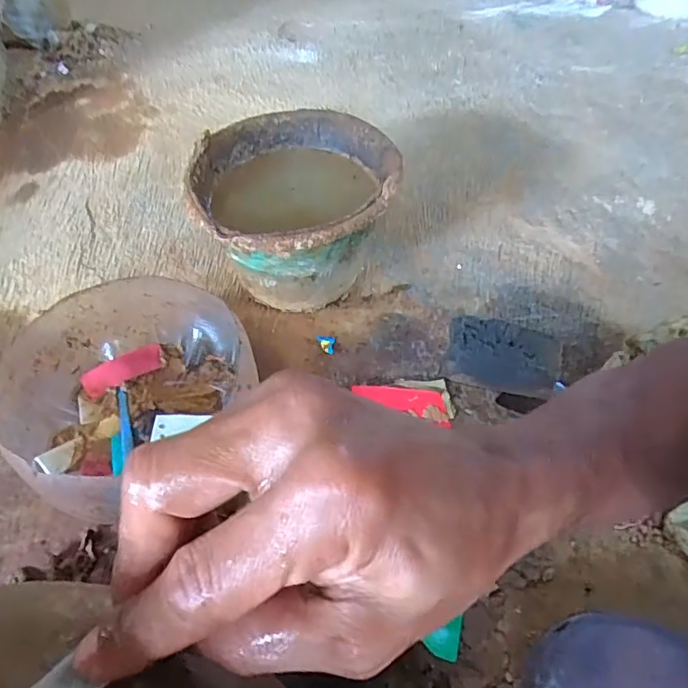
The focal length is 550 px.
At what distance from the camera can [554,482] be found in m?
0.211

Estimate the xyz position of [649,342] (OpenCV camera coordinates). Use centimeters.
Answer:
(31.5, -0.1, 59.0)

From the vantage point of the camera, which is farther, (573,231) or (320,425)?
(573,231)

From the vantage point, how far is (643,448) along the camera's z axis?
0.830ft

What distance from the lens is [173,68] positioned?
116.3cm

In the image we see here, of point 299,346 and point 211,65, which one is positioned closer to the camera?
point 299,346

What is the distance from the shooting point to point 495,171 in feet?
2.917

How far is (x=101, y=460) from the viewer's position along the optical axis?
0.563 m

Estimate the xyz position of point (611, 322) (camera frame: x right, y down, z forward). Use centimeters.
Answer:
(33.0, -2.6, 70.3)

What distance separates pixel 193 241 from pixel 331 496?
0.735 m

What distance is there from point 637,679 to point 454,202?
63.3 cm

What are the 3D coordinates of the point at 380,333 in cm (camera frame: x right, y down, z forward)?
(4.6, -1.3, 69.6)

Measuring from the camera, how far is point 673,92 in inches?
39.85

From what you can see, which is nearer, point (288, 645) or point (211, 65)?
point (288, 645)

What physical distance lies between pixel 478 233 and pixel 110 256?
1.758 ft

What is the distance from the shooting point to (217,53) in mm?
1219

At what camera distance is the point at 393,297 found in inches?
28.78

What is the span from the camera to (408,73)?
1.092m

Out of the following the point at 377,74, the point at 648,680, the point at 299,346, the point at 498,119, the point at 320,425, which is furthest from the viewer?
the point at 377,74

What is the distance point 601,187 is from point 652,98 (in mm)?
284

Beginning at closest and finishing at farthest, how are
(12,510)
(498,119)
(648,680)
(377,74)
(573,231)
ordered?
(648,680), (12,510), (573,231), (498,119), (377,74)

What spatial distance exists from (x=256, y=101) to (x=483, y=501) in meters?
1.051
